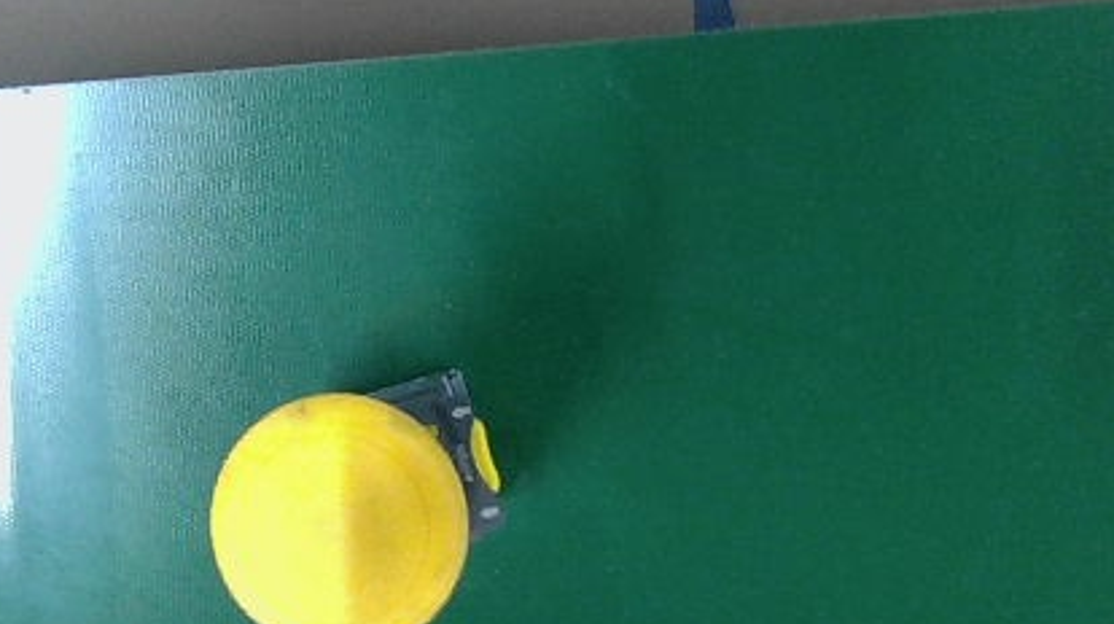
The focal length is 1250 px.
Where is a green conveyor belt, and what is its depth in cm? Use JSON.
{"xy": [846, 326], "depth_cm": 24.4}
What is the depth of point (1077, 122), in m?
0.236
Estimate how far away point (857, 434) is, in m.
0.245
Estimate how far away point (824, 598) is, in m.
0.246
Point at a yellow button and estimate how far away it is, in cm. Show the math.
Position in the image: (337, 528)
Opposite edges: (211, 524), (466, 524)
Span in pixels = 466 - 211 = 255 px
Physical span ≈ 4.3 cm
Distance = focal length × physical span / span in pixels = 1250 × 4.3 / 255 = 21.1 cm
